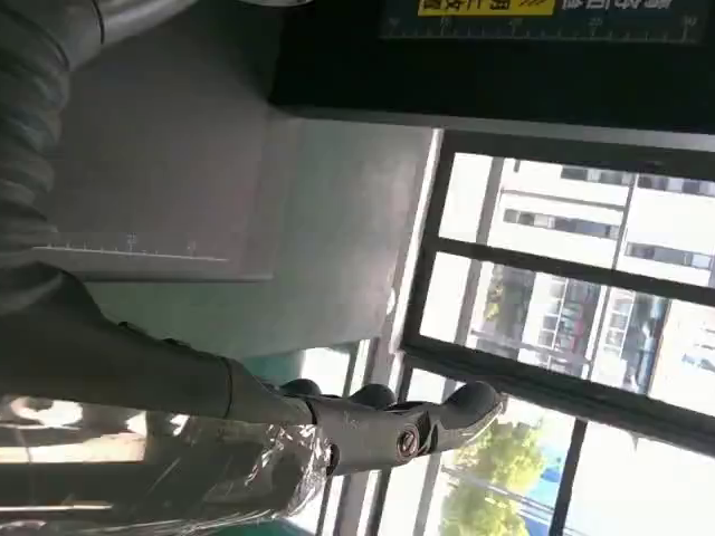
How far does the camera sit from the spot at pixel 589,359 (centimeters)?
About 218.8 centimeters from the camera.
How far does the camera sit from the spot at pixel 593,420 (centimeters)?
About 208.6 centimeters from the camera.
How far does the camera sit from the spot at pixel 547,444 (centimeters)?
About 220.3 centimeters from the camera.
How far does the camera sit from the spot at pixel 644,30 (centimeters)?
About 25.6 centimeters from the camera.
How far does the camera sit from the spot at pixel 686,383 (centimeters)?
About 200.6 centimeters from the camera.
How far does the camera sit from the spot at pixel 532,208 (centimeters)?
About 237.4 centimeters from the camera.
